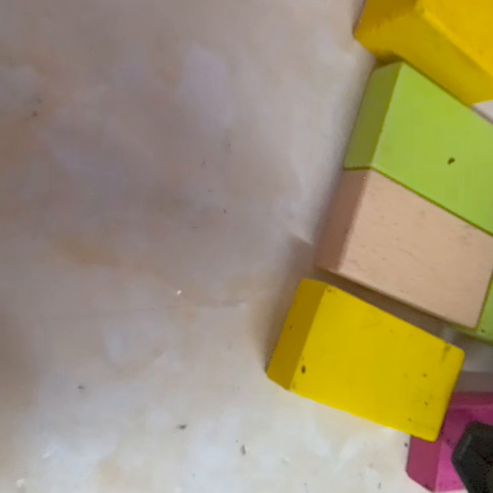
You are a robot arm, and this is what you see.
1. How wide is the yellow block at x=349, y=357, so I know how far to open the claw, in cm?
About 2.9 centimetres across.
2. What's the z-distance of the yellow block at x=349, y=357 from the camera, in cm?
Roughly 14.8 centimetres from the viewpoint.
